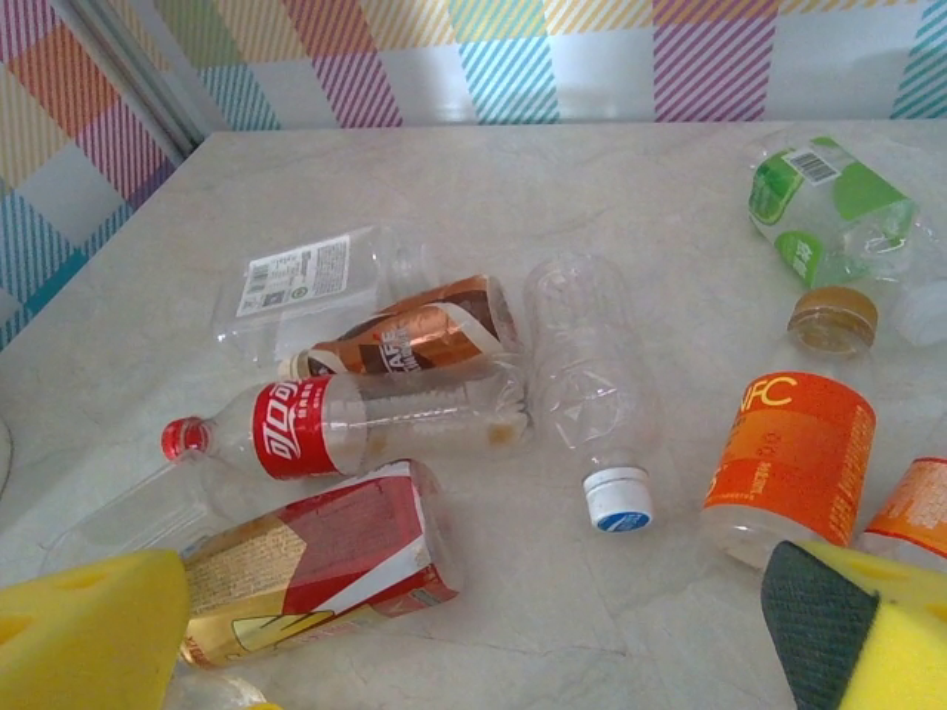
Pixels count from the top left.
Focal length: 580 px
Setting something down next to the white-capped bottle at 594,385 but not between the orange-capped bottle at 787,481 and the white-capped bottle at 594,385, which side of the white-capped bottle at 594,385 should it go, right or left? Format: JSON Answer: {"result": "left"}
On a centred gripper, which side is a bumper pad against the orange-capped bottle at 787,481 least needed, left or right? Format: JSON Answer: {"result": "left"}
In a largest-first ranking, would it be wrong to place the orange-capped bottle at 787,481 ahead of the blue-white cap at 616,491? Format: JSON Answer: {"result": "no"}
